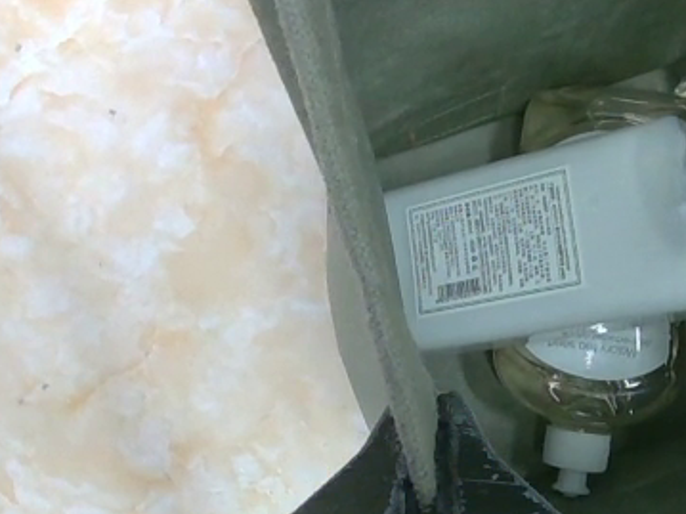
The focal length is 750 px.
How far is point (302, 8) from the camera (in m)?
0.092
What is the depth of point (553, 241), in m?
0.297
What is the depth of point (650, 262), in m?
0.285
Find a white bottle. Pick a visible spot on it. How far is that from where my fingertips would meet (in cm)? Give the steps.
Where the fingertips would meet: at (433, 411), depth ≈ 14.9 cm
White bottle: at (591, 228), depth ≈ 29.1 cm
Ahead = object depth - fingertip depth = 29.1 - 14.9 = 14.2 cm
Right of the fingertips ≈ 6.3 cm
Down from the fingertips ≈ -5.3 cm
Straight-line distance = sqrt(ahead^2 + right^2 + down^2) = sqrt(14.2^2 + 6.3^2 + (-5.3)^2) = 16.4 cm
